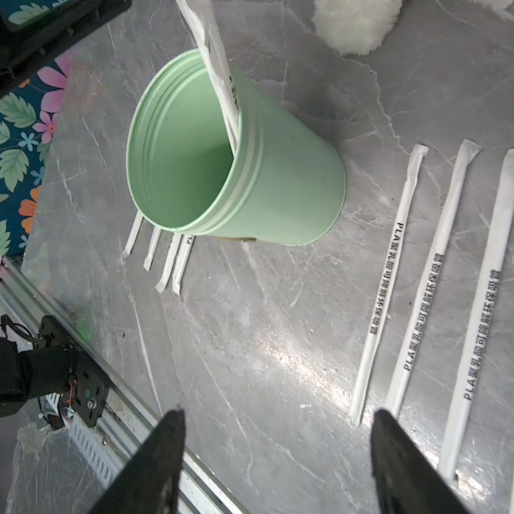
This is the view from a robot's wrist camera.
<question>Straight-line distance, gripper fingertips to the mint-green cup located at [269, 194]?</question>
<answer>Something like 146 mm.</answer>
